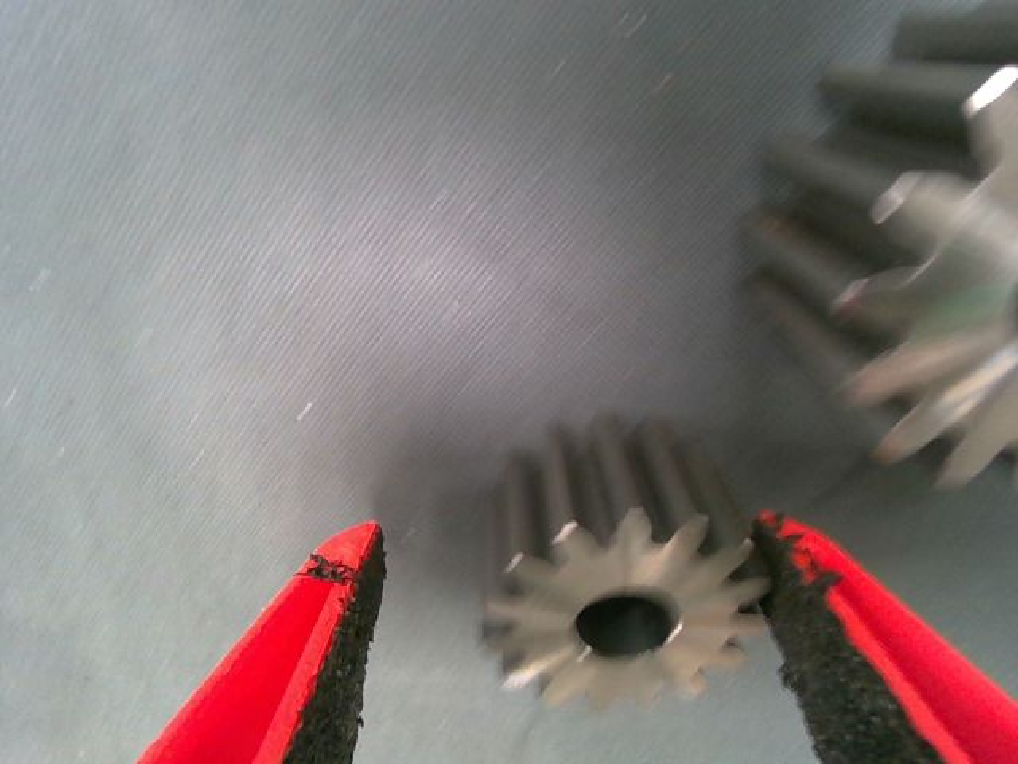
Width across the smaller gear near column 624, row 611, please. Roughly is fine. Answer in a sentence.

I'd estimate 4 cm.

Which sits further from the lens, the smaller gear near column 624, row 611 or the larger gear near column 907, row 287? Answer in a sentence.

The smaller gear, it's more distant.

